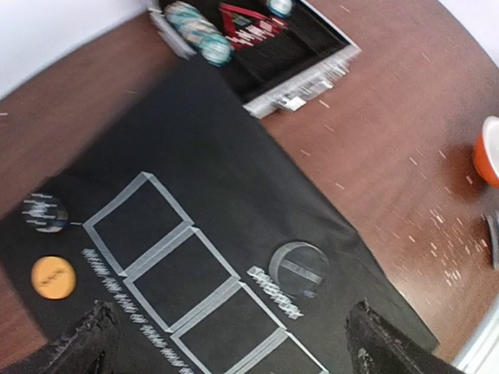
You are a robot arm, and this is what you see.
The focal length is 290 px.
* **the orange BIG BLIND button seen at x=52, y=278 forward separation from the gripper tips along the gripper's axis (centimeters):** 13.4
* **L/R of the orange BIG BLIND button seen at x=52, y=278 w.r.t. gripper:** left
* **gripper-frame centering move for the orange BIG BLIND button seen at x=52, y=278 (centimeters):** left 20.3, then down 13.5
